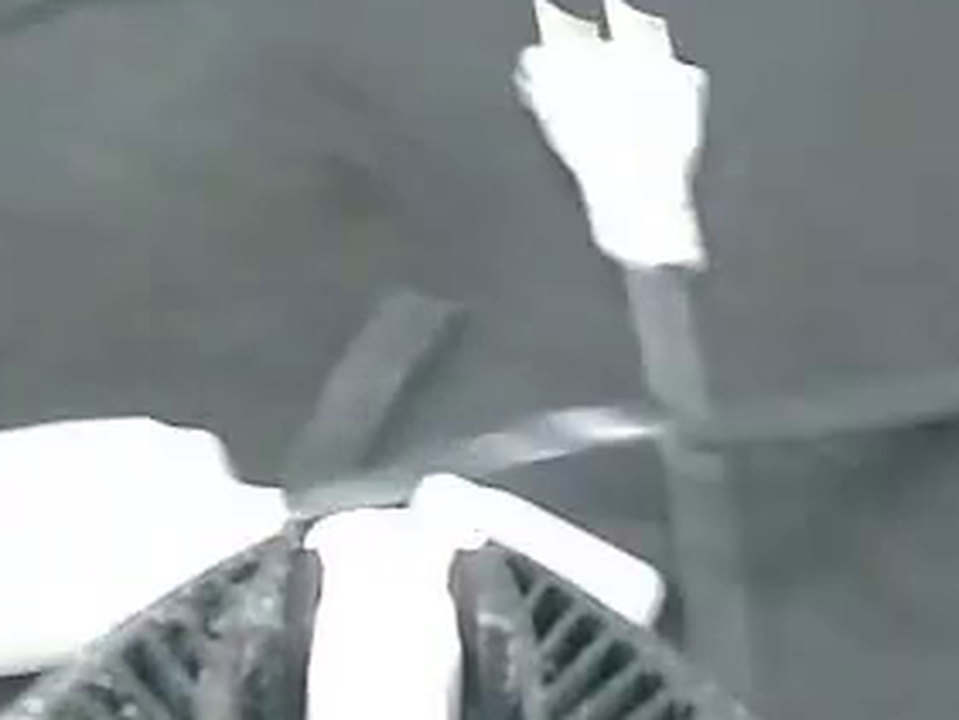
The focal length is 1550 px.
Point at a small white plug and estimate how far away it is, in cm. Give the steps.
Pixel: (619, 107)
Edges: (544, 131), (701, 131)
Apparent size = 701 - 544 = 157 px
Physical size ≈ 2.7 cm
Distance = focal length · physical size / apparent size = 1550 · 2.7 / 157 = 26.7 cm
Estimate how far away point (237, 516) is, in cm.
22.5
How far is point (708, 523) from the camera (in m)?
0.23
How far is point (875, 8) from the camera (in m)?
0.28
